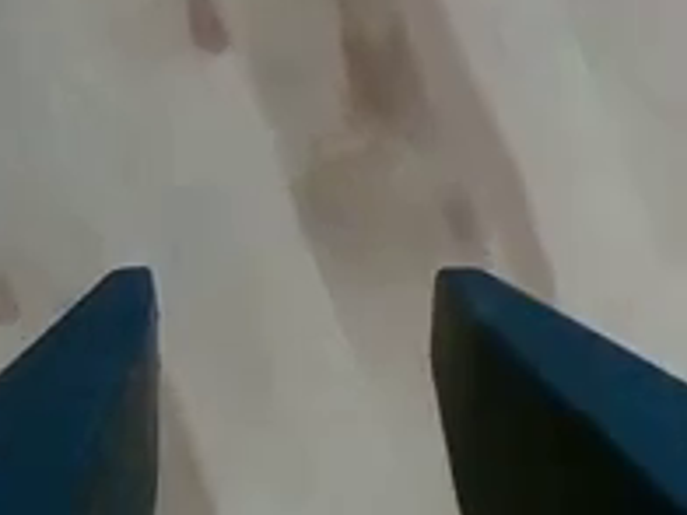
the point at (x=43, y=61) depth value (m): 0.264
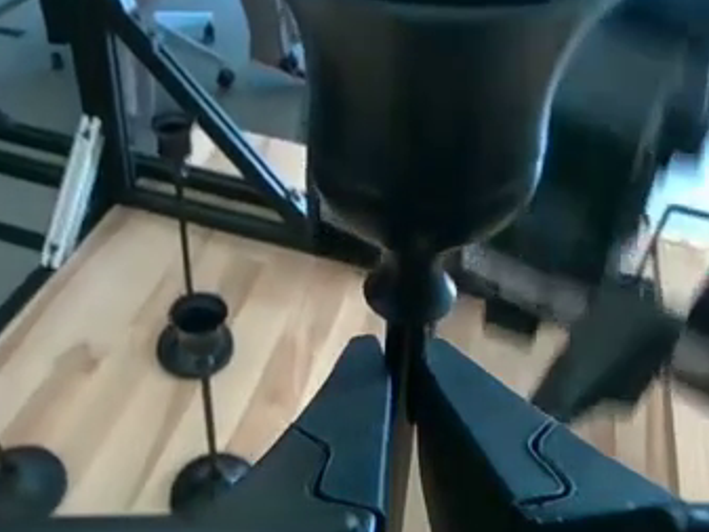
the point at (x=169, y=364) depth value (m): 0.590
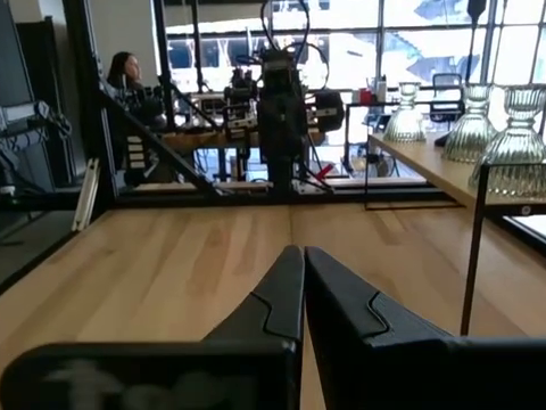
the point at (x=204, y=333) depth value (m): 0.381
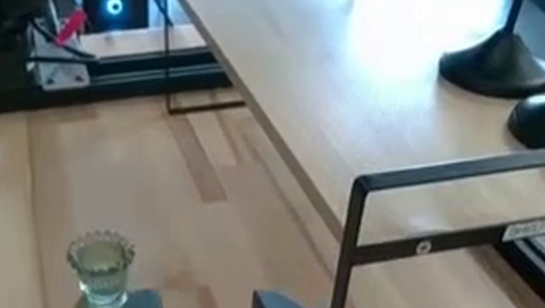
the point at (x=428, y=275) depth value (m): 0.498
